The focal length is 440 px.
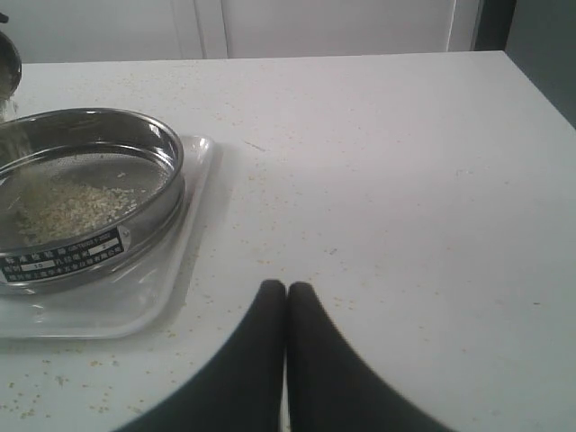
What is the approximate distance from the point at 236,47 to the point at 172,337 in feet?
2.301

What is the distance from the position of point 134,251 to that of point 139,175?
112 millimetres

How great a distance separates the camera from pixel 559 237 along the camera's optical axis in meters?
0.363

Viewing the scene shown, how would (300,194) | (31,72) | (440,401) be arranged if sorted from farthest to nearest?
(31,72)
(300,194)
(440,401)

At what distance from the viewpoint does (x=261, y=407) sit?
0.211ft

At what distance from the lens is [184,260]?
36.5cm

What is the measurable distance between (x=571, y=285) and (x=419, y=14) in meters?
0.656

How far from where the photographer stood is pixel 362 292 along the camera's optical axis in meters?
0.331

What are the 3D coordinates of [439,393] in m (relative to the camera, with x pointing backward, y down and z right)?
(-0.269, 0.121, 0.093)

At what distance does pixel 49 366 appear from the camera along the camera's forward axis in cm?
29.7

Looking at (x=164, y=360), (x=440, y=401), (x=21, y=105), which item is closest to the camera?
(x=440, y=401)

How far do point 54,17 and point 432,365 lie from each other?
2.941 ft

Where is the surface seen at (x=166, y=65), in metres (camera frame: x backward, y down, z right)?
(-0.699, -0.197, -0.183)

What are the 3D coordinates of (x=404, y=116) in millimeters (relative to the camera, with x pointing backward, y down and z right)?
(-532, -89, 144)

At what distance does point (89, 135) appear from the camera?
1.547ft

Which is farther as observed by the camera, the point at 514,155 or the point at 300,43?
the point at 300,43

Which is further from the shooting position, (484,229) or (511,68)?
(511,68)

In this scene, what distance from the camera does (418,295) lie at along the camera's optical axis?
326 mm

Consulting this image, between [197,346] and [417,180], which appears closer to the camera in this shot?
[197,346]

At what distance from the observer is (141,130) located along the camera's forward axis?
45.4 cm

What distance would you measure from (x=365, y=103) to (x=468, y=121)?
123mm

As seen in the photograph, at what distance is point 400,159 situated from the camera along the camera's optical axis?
18.17 inches

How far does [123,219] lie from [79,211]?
97 millimetres
